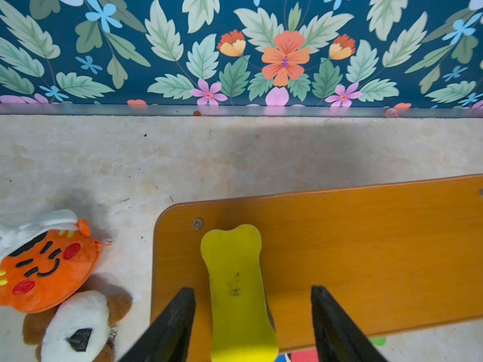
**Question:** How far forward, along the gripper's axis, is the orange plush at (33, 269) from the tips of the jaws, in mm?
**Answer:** 84 millimeters

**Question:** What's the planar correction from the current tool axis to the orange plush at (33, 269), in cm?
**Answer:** 22.8 centimeters left, then 7.9 centimeters down

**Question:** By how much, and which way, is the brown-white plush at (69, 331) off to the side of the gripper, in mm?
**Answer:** 194 millimeters left

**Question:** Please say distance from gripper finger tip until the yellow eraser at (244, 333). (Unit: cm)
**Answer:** 3.1 centimeters

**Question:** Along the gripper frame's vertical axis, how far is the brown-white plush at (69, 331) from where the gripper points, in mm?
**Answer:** 136 millimeters down

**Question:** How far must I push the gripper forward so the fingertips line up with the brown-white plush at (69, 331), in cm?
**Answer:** 5.9 centimeters

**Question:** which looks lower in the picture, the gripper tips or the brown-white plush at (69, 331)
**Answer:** the brown-white plush at (69, 331)

